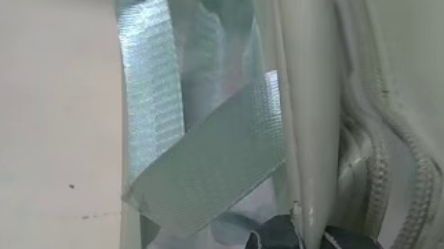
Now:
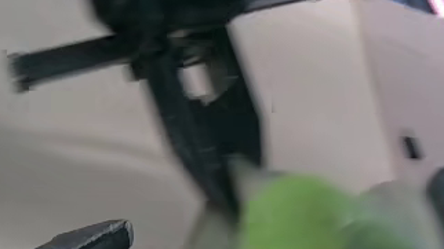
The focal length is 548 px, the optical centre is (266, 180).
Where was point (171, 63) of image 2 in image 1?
out of view
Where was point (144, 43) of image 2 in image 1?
out of view
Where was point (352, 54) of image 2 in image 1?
out of view
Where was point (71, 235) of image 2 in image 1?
on the gripper
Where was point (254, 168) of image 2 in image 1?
out of view
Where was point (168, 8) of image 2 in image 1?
out of view
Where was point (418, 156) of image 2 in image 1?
out of view
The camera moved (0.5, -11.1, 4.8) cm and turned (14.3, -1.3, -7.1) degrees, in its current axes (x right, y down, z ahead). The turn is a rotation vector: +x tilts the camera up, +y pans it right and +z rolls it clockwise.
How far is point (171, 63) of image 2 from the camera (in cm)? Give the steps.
Match in image 1: out of view, so can't triangulate
Depth ≈ 18.2 cm
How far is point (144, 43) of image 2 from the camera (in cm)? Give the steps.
Match in image 1: out of view, so can't triangulate
Depth ≈ 18.0 cm
